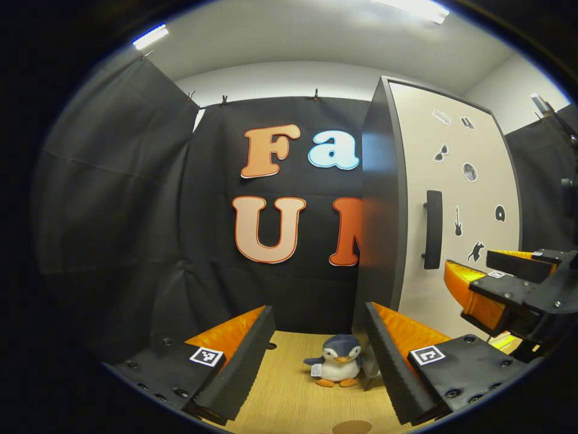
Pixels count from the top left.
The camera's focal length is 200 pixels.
**Question:** Tell me how far into the scene the cabinet seen at [383, 199] sits, measured from the camera.
A: 1.414 m B: 0.759 m C: 2.634 m D: 0.408 m
**Answer:** D

**Question:** Out of the long dark handle seen at [431, 229] and the small toy penguin seen at [338, 361], which is closer in?
A: the long dark handle B: the small toy penguin
**Answer:** A

**Question:** Need to know how much deeper point [327, 142] is than point [434, 240].
A: 4.167 m B: 1.138 m C: 0.595 m D: 2.178 m
**Answer:** C

**Question:** So which is further, point [292, 246] or point [405, 183]?
A: point [405, 183] B: point [292, 246]
**Answer:** B

